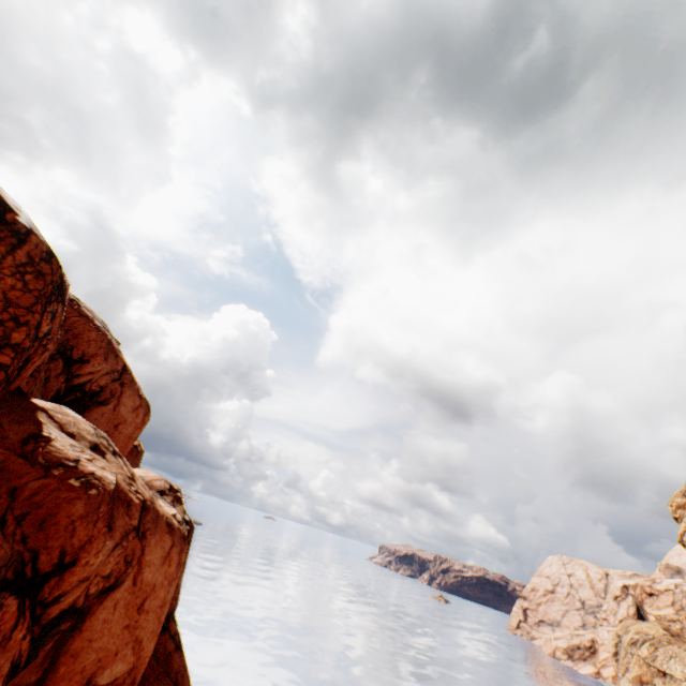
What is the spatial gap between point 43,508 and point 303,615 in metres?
69.7

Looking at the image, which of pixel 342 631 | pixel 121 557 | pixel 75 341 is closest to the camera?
pixel 121 557

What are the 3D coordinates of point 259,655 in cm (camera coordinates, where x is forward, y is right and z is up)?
(4241, -1027, -3863)

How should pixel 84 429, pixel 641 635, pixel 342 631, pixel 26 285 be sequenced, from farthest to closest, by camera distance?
pixel 641 635 → pixel 342 631 → pixel 84 429 → pixel 26 285

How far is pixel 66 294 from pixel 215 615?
56.0 meters

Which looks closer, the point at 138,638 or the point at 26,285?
the point at 26,285

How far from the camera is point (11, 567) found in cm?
976

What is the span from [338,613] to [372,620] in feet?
30.1

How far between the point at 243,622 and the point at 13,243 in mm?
60710

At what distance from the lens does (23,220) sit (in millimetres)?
12000

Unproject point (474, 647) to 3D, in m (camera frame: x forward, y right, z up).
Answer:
(78.06, 29.88, -69.40)

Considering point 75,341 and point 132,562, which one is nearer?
point 132,562

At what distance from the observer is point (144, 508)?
56.6 feet

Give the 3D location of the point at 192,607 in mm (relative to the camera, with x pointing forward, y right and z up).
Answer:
(51469, -22598, -39647)

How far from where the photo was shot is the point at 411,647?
6381cm

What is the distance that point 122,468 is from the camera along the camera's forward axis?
1706cm

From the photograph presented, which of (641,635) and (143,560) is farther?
(641,635)

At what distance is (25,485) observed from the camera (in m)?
10.8

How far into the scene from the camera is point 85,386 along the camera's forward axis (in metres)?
23.9

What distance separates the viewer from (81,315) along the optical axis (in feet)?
77.7

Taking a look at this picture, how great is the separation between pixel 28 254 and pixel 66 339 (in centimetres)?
1278

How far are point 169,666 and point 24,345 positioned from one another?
25178 millimetres

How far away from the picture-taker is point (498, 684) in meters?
58.4
